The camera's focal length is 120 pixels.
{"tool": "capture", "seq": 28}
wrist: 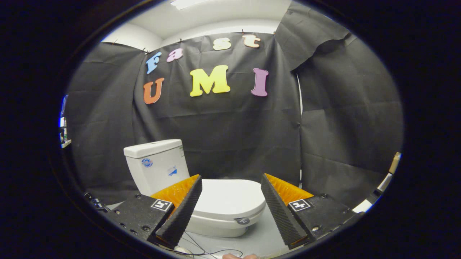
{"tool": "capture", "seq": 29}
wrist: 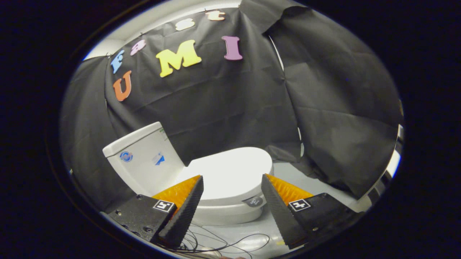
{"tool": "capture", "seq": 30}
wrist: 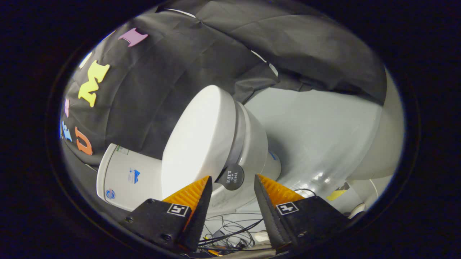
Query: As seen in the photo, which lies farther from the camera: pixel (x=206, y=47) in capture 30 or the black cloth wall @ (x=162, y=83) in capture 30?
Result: the black cloth wall @ (x=162, y=83) in capture 30
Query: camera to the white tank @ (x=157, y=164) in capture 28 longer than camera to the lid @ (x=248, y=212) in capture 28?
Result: yes
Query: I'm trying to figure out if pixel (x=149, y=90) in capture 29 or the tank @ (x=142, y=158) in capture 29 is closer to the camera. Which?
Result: the tank @ (x=142, y=158) in capture 29
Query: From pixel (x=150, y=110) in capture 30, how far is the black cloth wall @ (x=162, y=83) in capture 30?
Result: about 24.1 cm
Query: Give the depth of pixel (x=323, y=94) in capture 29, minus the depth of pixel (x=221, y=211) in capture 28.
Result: 12.3 cm
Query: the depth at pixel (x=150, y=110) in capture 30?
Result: about 66.1 cm
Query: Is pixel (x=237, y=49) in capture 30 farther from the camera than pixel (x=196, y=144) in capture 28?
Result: no
